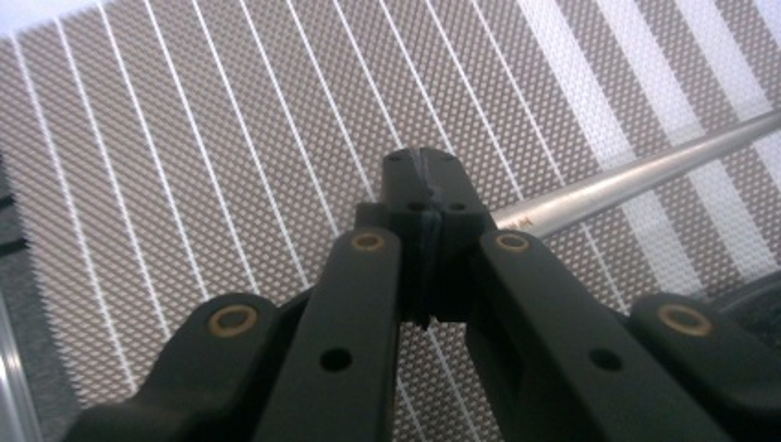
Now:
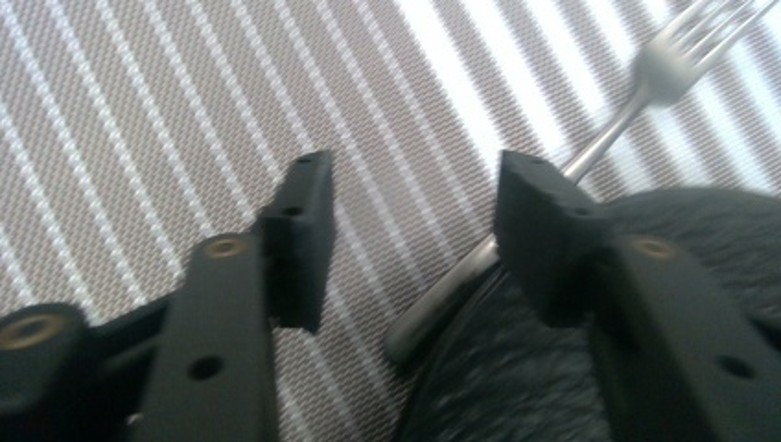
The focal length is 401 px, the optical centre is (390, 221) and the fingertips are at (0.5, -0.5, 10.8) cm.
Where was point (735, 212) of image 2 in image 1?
out of view
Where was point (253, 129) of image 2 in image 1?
[340, 129]
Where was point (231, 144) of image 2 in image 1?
[315, 147]
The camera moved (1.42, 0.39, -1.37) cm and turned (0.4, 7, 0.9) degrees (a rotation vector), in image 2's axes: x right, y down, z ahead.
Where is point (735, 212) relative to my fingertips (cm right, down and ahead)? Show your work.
In image 1: out of view, so can't triangulate
Depth by eye ≈ 12.1 cm
Right of the camera = (x - centre x) × depth / focal length = (735 - 390) × 12.1 / 401 = 10.4 cm
Down from the camera = (y - centre y) × depth / focal length = (212 - 221) × 12.1 / 401 = -0.3 cm
From the fingertips = (right, down, depth) - fingertips = (10.4, -0.3, 12.1) - (0.5, -0.5, 10.8) = (9.9, 0.2, 1.3) cm
If I closed now, would that point be between the fingertips? no
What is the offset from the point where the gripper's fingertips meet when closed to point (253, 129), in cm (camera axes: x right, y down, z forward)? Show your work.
In image 1: (340, 129)
Lens distortion: small
Without the rotation = (340, 129) rotated by (-0.4, -7, -0.9) degrees = (288, 131)
Disparity in x = 288 - 253 = 35 px
Pixels from centre = 288 - 390 = -102 px
Depth = (focal length × move right - pixels from centre × move ahead) / disparity = (401 × 1.42 - (-102) × (-1.37)) / 35 = (569.42 - 139.74) / 35 = 429.68 / 35 = 12.3 cm
Right of the camera = (x - centre x) × depth / focal length = (253 - 390) × 12.3 / 401 = -4.2 cm
Down from the camera = (y - centre y) × depth / focal length = (129 - 221) × 12.3 / 401 = -2.8 cm
From the fingertips = (right, down, depth) - fingertips = (-4.2, -2.8, 12.3) - (0.5, -0.5, 10.8) = (-4.7, -2.3, 1.5) cm
If I closed now, would that point be between the fingertips? no
